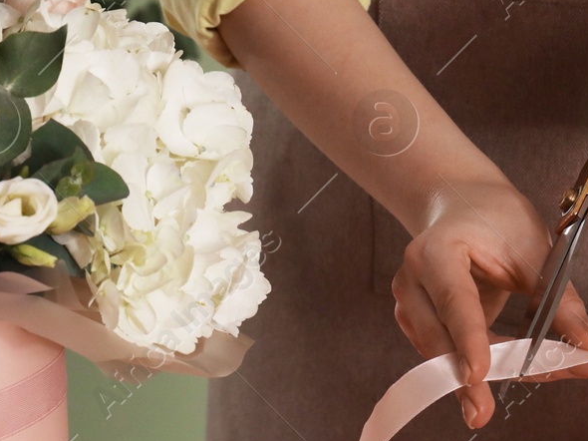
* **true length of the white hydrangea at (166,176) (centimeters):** 15
